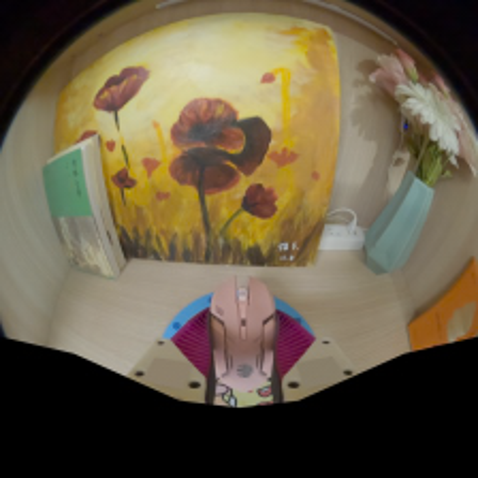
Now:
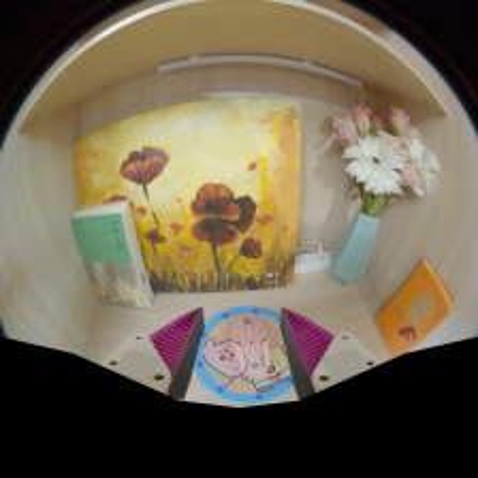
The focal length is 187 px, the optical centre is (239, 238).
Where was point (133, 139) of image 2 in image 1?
[113, 66]
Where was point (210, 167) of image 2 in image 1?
[203, 77]
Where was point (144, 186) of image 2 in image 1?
[115, 114]
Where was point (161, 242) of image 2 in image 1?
[130, 186]
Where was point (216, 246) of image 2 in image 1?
[205, 193]
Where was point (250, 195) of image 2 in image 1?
[263, 116]
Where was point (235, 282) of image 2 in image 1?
[232, 252]
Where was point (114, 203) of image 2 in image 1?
[82, 141]
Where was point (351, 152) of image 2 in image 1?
[405, 89]
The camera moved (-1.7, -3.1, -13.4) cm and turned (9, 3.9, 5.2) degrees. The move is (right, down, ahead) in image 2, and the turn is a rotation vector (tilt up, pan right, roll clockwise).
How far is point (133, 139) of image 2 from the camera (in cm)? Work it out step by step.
Same point in image 1: (113, 66)
Lens distortion: too large to triangulate
Estimated depth ≈ 26.9 cm
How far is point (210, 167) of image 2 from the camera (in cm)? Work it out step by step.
Same point in image 1: (203, 77)
Lens distortion: too large to triangulate
Estimated depth ≈ 30.4 cm
